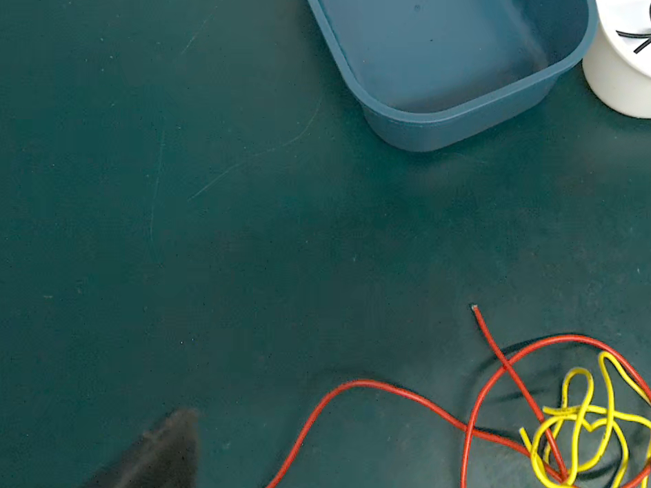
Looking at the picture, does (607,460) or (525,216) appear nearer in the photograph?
(607,460)

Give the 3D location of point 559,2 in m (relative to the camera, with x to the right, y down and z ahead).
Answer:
(0.156, -0.151, 0.269)

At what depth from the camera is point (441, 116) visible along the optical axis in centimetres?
24.1

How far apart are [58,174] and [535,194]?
0.321m

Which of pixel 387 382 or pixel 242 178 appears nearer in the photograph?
pixel 387 382

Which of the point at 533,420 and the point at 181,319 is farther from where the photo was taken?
the point at 181,319

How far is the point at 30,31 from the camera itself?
0.388m

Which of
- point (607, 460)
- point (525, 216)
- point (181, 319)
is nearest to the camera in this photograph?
point (607, 460)

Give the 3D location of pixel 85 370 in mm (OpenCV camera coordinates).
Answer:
(-133, 65, 314)

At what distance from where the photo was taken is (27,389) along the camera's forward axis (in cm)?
31.7

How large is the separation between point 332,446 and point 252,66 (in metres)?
0.245

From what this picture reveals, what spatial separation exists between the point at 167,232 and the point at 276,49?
144mm

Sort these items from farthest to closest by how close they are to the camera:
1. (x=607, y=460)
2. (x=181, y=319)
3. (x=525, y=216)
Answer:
(x=181, y=319) → (x=525, y=216) → (x=607, y=460)

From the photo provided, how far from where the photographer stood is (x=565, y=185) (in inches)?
11.23

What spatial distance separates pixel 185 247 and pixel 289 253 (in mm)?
66

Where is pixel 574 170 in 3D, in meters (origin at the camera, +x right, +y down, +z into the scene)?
(0.169, -0.046, 0.286)

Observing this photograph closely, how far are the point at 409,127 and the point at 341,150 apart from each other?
0.233 feet

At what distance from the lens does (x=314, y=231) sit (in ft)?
1.015

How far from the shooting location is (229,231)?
0.320 metres

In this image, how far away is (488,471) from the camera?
259mm

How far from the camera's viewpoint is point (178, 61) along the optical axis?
360mm

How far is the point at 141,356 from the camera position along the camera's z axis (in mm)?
310

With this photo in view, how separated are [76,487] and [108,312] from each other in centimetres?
8.5
